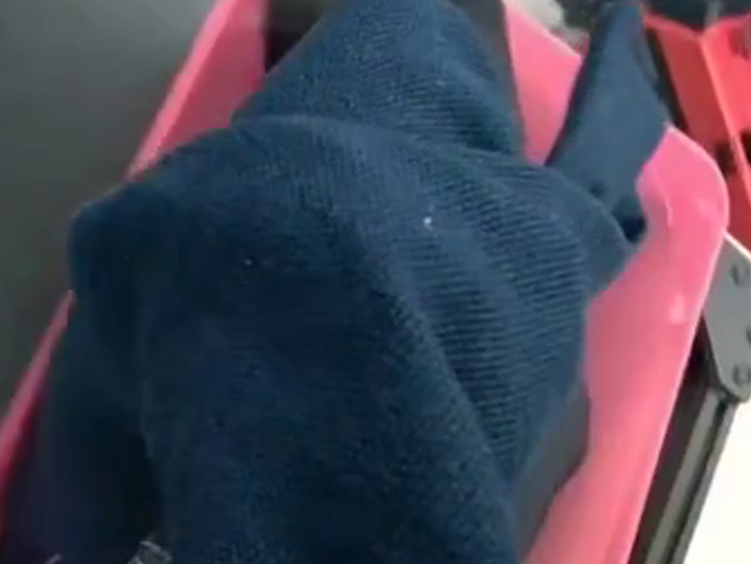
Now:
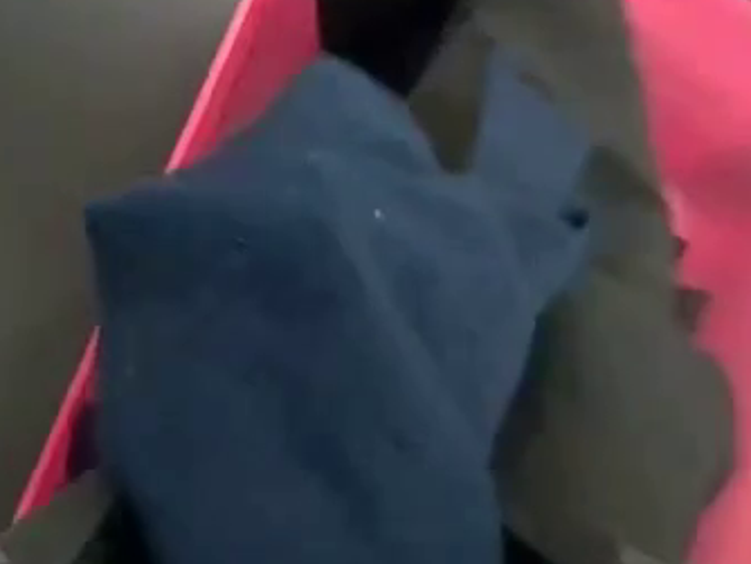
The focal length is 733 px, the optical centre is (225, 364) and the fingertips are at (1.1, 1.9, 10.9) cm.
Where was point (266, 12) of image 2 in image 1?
[224, 38]
